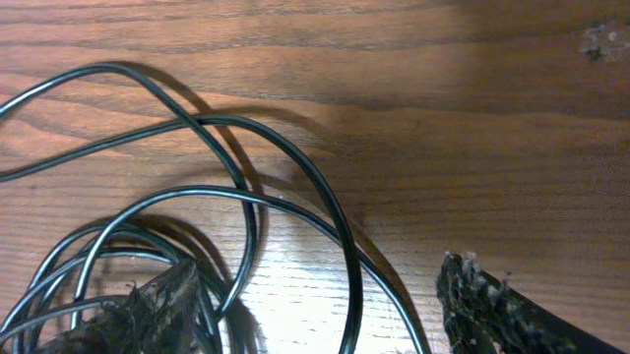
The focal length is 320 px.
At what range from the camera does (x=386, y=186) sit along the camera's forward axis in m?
0.137

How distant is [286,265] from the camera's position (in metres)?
0.144

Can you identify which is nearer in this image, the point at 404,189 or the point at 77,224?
the point at 404,189

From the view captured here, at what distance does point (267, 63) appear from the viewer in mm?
149

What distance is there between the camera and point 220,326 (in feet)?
0.483

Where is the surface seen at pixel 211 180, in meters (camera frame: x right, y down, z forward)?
(-0.048, 0.002, 0.152)

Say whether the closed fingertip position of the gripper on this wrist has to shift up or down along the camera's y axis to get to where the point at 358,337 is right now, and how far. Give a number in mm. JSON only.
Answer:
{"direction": "down", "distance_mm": 33}

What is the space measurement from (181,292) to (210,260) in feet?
0.247

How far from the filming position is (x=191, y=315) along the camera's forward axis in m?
0.085

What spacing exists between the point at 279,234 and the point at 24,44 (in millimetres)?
178

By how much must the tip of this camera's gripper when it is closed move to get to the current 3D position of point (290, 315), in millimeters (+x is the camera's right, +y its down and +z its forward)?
(-9, 28, 48)

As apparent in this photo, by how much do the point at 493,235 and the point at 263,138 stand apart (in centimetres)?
10.7

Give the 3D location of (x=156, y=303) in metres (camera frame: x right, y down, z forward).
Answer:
(-0.034, 0.028, 0.069)

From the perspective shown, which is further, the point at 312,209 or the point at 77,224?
the point at 77,224

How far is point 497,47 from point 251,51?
10.7 cm

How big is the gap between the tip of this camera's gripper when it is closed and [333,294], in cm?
4.9

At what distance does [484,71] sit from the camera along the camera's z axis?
0.131 meters

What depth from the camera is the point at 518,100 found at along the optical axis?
12.8 centimetres

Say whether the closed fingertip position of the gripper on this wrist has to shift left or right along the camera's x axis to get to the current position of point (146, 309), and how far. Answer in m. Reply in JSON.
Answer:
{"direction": "left", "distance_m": 0.034}

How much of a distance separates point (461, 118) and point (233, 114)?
101 millimetres

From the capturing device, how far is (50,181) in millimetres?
170

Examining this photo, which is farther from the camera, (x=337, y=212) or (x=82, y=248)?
(x=82, y=248)

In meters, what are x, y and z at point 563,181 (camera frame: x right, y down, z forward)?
(0.099, 0.002, 0.124)

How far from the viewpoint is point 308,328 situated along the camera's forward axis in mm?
141

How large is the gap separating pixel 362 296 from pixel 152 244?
0.322ft
